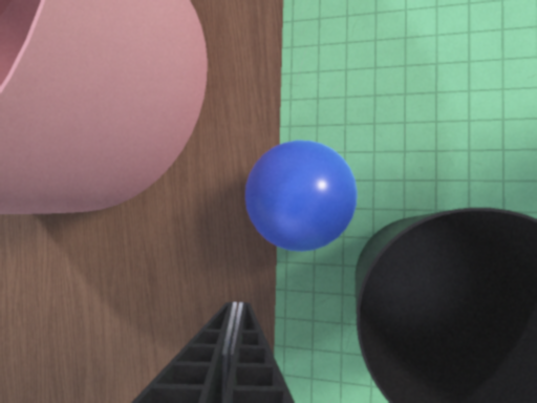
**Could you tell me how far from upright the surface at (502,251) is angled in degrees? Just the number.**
2

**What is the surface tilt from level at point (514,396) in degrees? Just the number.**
88

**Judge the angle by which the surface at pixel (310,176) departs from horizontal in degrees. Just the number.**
22

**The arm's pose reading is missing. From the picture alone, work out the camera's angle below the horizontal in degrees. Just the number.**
77

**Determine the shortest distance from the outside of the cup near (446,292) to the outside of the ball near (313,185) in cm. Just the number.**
1.7

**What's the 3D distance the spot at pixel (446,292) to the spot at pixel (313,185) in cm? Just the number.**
12.4

